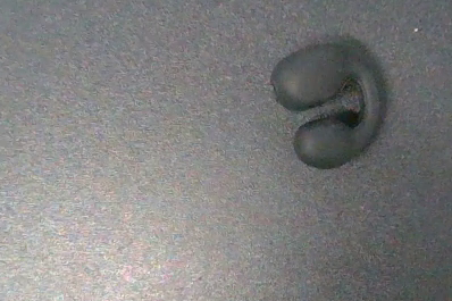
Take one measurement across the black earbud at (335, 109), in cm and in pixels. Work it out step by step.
Actual size ≈ 2.5 cm
Edges: (312, 46), (353, 157)
Size in pixels = √((353 - 312)² + (157 - 46)²) = 118 px
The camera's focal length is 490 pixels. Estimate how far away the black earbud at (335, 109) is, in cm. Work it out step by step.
Distance from the camera = focal length · actual size / size in pixels = 490 · 2.5 / 118 = 10.4 cm
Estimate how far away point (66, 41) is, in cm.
12.3
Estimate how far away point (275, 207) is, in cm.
11.9
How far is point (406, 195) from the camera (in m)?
0.114
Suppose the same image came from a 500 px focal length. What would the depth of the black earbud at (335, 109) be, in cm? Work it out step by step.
Distance from the camera = focal length · actual size / size in pixels = 500 · 2.5 / 118 = 10.6 cm
